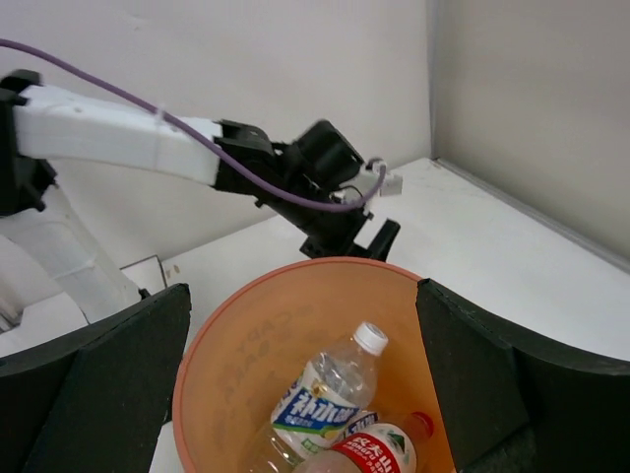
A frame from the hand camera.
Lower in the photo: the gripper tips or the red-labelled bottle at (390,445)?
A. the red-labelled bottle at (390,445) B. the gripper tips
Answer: A
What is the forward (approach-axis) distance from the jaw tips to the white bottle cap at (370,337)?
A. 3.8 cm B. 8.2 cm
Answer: B
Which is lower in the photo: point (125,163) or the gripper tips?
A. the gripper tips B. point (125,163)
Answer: A
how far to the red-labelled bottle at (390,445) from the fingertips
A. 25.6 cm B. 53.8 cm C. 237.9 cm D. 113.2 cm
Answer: A
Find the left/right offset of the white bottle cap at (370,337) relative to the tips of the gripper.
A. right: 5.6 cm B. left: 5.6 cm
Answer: A
